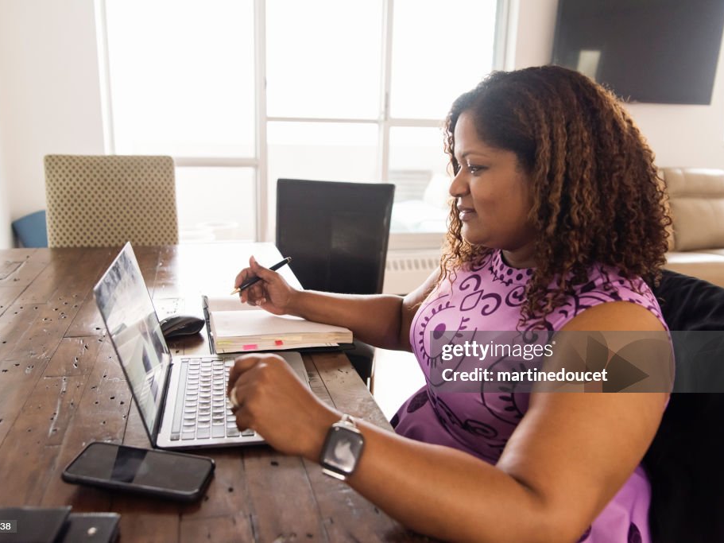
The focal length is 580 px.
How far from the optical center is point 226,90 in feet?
12.0

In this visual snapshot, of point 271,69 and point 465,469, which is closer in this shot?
point 465,469

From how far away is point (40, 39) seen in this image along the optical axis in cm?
313

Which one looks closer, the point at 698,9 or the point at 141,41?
the point at 141,41

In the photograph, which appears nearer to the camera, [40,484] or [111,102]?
[40,484]

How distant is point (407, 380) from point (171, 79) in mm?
2326

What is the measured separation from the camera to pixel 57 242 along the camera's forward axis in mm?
2345

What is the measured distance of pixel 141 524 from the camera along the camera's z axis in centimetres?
65

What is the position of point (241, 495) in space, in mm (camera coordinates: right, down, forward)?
(-147, 272, 705)

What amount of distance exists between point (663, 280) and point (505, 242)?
0.99ft

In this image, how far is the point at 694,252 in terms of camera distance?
3.87 metres

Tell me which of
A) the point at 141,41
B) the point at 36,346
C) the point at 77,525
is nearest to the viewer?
the point at 77,525

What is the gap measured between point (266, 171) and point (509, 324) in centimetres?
311

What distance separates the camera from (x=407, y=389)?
8.62 feet

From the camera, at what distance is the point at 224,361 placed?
3.55ft

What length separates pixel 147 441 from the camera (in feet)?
2.68

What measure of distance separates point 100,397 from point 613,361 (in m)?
0.78

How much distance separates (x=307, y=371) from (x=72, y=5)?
2999 millimetres

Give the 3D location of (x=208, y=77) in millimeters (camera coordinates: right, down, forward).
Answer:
(-956, -1208, 3613)

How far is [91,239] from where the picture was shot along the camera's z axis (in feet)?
7.85

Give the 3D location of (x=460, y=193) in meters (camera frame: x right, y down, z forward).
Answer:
(0.17, -0.13, 1.00)

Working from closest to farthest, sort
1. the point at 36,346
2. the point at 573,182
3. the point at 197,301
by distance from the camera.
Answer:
the point at 573,182
the point at 36,346
the point at 197,301

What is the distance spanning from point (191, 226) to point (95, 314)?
2570mm
